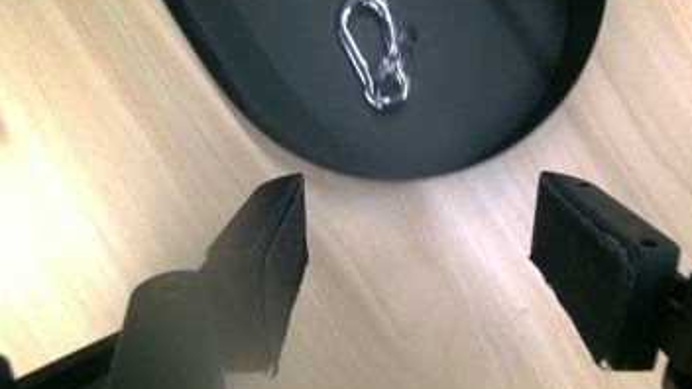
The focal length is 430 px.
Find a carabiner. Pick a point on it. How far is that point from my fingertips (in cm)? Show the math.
Where the fingertips would meet: pixel (416, 203), depth ≈ 11.2 cm
Carabiner: pixel (390, 79), depth ≈ 18.1 cm
Forward = object depth - fingertip depth = 18.1 - 11.2 = 6.9 cm
Right of the fingertips ≈ -0.6 cm
Down from the fingertips ≈ -4.8 cm
Straight-line distance = sqrt(forward^2 + right^2 + down^2) = sqrt(6.9^2 + (-0.6)^2 + (-4.8)^2) = 8.4 cm
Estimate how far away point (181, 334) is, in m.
0.06
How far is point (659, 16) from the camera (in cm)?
19.1
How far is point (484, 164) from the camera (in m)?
0.18
